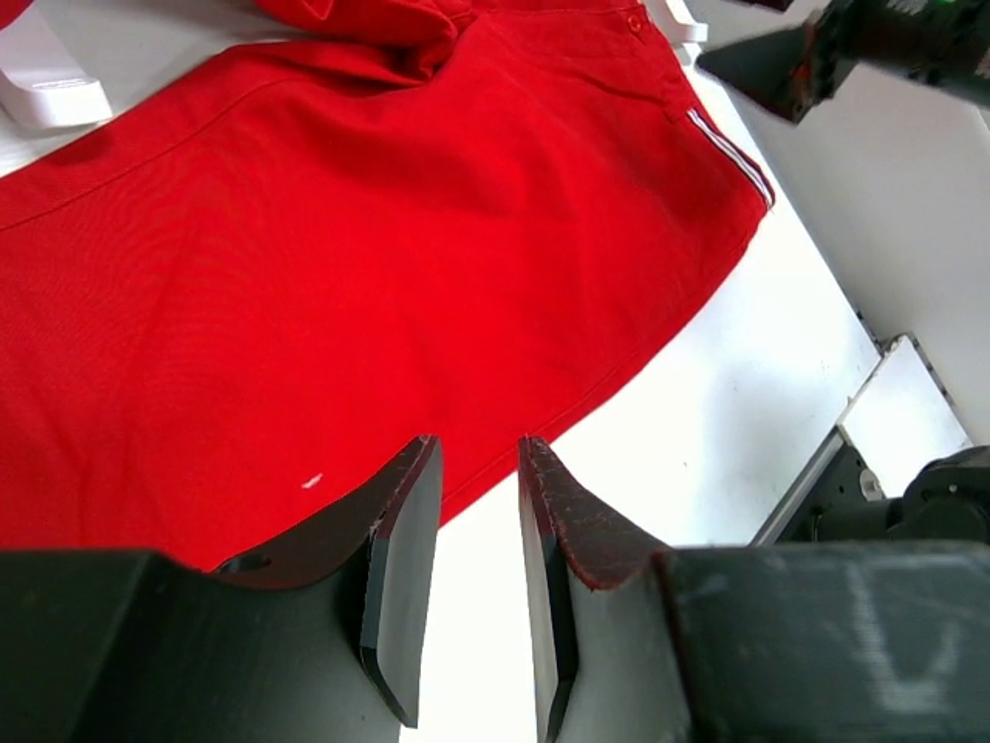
Moving straight along its axis, the tool tip reaches the level of the trousers at (310, 232) after 16.4 cm.
Compared with the fingertips, the trousers at (310, 232) sits off to the side by 8.7 cm to the left.
